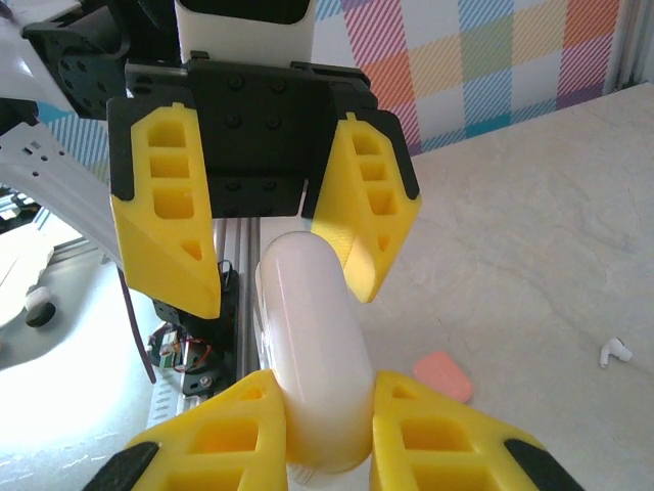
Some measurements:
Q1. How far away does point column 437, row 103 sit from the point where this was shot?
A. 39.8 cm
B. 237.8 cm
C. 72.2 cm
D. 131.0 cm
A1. C. 72.2 cm

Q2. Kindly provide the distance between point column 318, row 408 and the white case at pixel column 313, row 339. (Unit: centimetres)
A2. 1.4 cm

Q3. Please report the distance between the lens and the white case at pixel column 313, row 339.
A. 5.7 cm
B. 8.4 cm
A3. B. 8.4 cm

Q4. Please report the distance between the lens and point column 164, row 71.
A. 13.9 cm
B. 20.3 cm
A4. A. 13.9 cm

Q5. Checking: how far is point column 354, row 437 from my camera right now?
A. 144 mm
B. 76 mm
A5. B. 76 mm

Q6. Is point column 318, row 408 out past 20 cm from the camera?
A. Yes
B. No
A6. B. No

